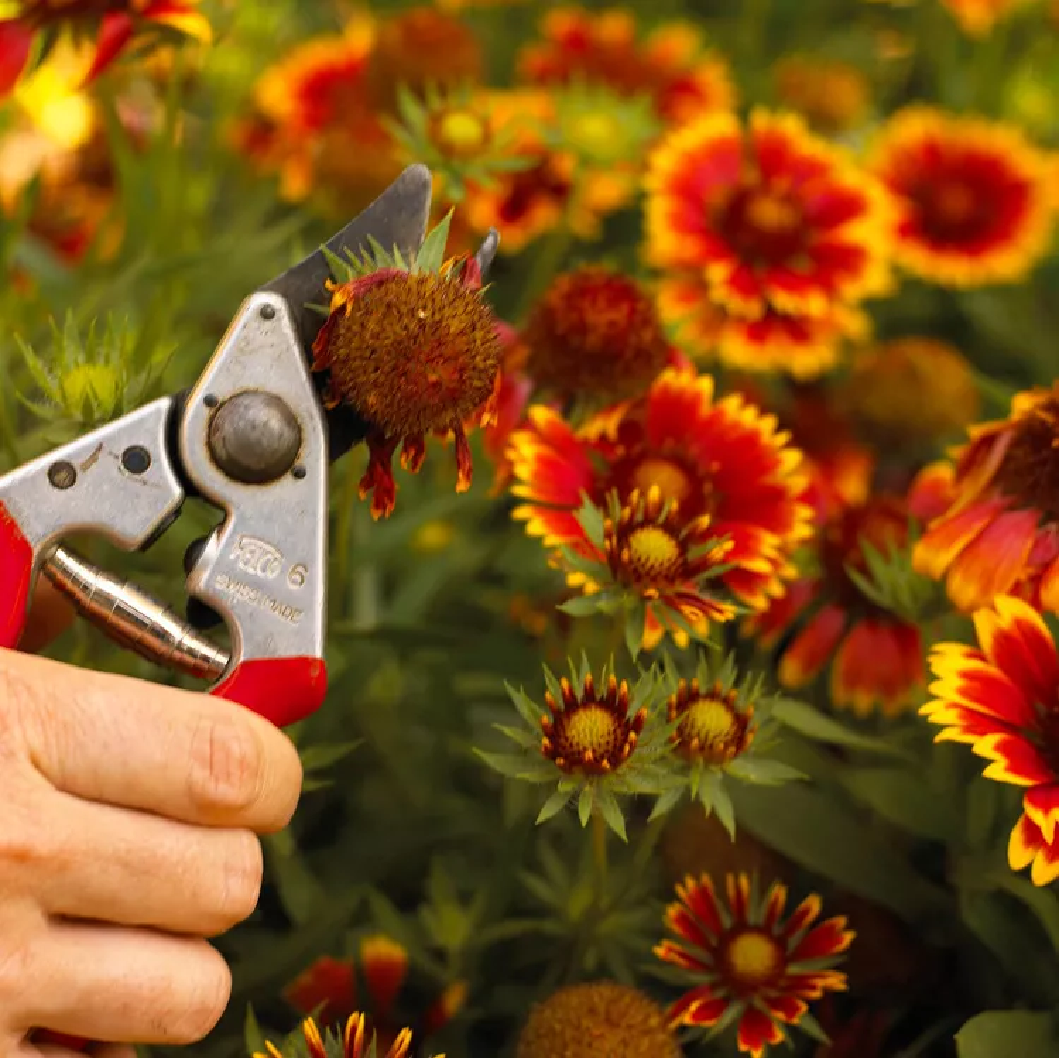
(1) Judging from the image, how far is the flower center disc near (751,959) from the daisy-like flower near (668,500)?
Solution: I'd say 9.1 centimeters.
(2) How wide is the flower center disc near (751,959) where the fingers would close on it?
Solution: About 1.3 centimeters, judging by the image.
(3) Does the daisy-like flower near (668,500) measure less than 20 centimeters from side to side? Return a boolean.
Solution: true
